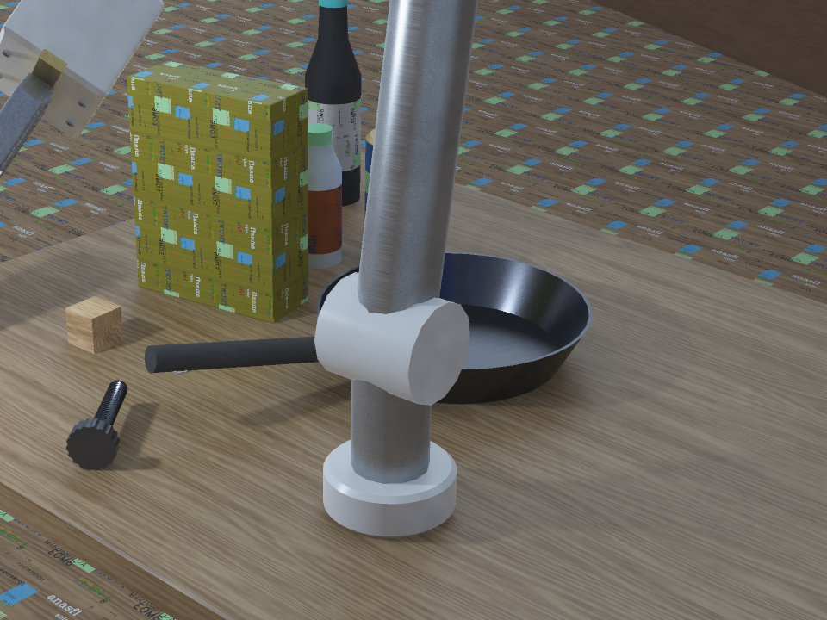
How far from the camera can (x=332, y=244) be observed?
1.549m

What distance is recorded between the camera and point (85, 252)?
157.5 cm

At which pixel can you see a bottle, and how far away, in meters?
(337,92), 1.650 meters

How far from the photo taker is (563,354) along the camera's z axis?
51.77 inches

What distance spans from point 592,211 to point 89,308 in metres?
2.794

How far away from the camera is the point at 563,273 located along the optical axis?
1.557 m

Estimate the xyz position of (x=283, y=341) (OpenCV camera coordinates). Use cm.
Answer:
(-10.6, 2.6, 128.5)

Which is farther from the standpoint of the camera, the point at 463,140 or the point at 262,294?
the point at 463,140

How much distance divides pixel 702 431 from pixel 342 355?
34.4 cm

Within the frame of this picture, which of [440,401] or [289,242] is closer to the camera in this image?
[440,401]

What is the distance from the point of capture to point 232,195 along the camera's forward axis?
4.613ft

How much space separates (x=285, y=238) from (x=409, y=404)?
0.364 metres

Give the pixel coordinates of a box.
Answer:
[220,189]

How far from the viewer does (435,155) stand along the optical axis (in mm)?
1043

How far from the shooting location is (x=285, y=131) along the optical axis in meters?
1.381

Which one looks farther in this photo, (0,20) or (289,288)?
(0,20)

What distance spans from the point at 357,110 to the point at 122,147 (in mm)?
2855

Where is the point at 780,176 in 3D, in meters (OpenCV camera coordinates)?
(1.007, -0.365, 4.327)

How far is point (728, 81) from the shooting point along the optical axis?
5.135 m
